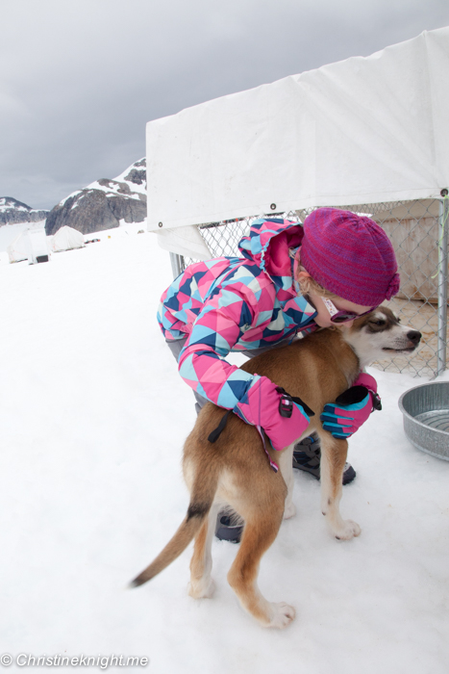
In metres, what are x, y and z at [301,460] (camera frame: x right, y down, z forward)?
(0.47, 0.76, 2.37)

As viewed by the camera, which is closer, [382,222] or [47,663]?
[47,663]

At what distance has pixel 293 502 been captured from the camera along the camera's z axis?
211cm

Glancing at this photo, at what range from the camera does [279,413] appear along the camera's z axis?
1335 mm

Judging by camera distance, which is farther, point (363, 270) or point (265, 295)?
point (265, 295)

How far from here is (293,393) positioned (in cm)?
162

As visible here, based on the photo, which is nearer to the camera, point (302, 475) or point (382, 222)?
point (302, 475)

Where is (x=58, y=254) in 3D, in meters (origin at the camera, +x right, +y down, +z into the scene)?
(-7.46, -3.69, 17.20)

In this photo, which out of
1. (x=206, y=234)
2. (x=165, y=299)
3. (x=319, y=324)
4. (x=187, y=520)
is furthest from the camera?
(x=206, y=234)

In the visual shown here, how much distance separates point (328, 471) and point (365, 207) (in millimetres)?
5464

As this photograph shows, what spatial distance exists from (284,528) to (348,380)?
2.64 ft

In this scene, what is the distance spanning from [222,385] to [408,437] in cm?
156

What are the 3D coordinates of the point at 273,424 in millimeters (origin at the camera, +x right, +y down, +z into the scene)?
(170, 302, 1333)

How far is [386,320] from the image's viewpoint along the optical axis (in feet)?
6.12

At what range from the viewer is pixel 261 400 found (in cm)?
133

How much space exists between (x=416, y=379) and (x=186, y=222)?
7.58ft

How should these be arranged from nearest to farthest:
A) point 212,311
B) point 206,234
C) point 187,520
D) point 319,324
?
point 187,520
point 212,311
point 319,324
point 206,234

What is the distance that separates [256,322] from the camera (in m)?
1.69

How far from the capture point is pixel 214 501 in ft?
4.68

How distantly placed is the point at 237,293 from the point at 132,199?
49880 mm

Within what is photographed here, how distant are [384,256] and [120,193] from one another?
172ft

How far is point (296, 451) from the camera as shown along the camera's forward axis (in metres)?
2.39

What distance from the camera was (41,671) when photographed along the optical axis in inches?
54.6
